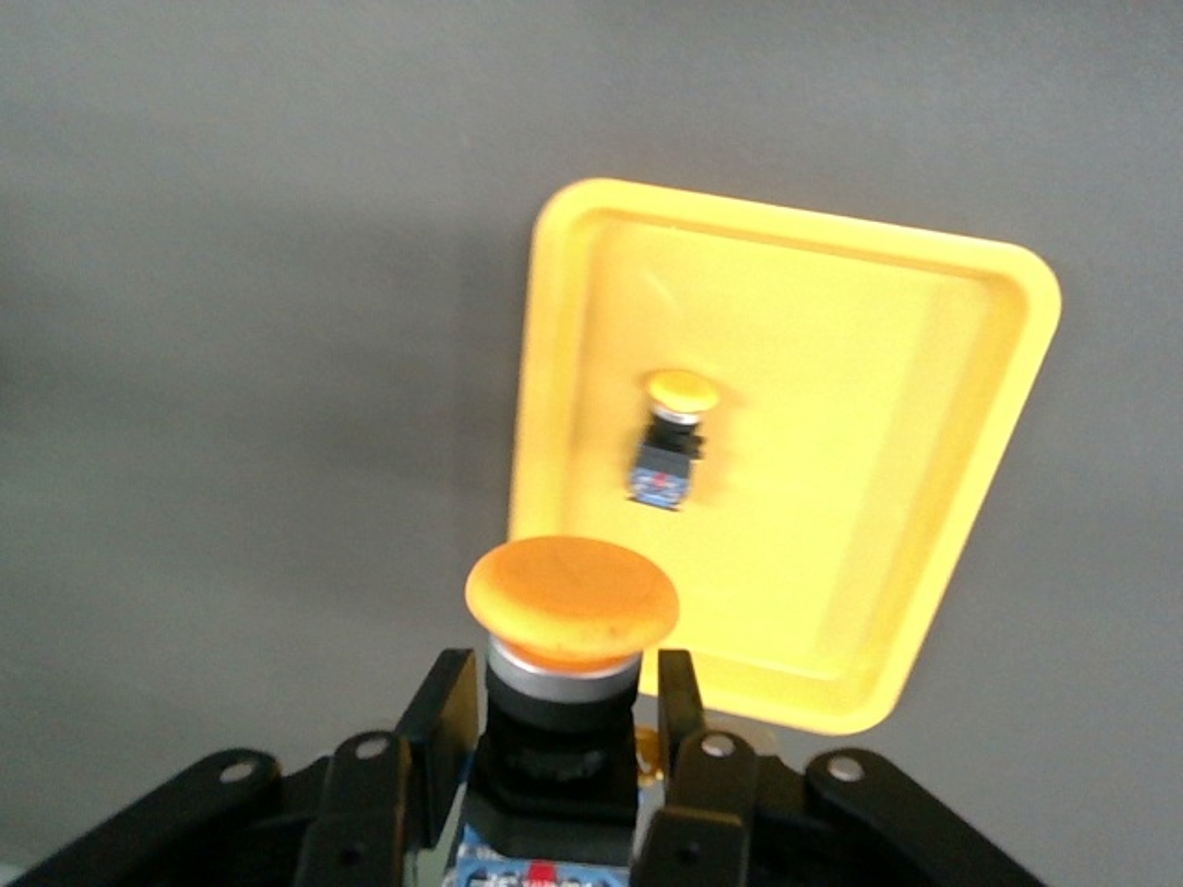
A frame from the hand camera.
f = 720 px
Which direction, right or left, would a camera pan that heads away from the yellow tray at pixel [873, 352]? left
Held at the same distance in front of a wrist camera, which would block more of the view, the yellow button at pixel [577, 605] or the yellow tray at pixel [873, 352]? the yellow tray
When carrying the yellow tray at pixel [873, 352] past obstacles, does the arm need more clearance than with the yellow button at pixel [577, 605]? yes
